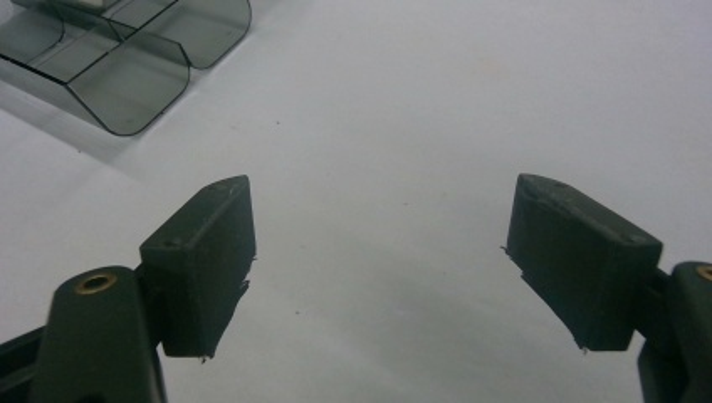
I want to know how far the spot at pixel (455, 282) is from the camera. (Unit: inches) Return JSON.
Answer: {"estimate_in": 5.9}
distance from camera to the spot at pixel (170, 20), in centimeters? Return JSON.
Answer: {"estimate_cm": 25.1}
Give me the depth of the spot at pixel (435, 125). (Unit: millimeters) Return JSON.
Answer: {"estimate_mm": 194}
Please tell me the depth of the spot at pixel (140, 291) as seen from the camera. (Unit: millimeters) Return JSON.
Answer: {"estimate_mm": 65}
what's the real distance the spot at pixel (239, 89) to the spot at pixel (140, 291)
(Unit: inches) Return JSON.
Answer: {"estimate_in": 6.9}
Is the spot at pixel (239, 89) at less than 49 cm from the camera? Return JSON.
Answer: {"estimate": true}
